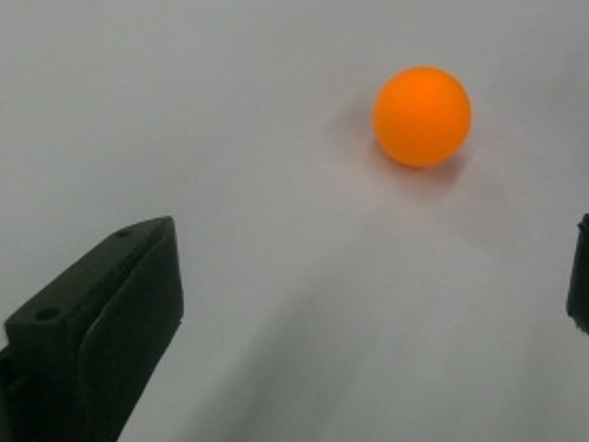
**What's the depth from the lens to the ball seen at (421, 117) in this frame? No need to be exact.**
7 in

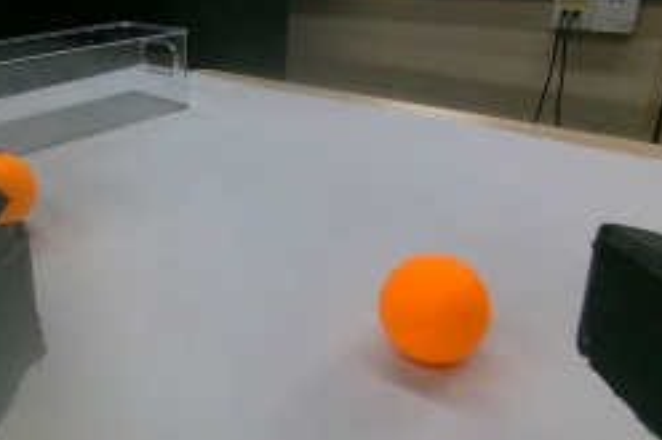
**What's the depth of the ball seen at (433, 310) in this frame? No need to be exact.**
8 in

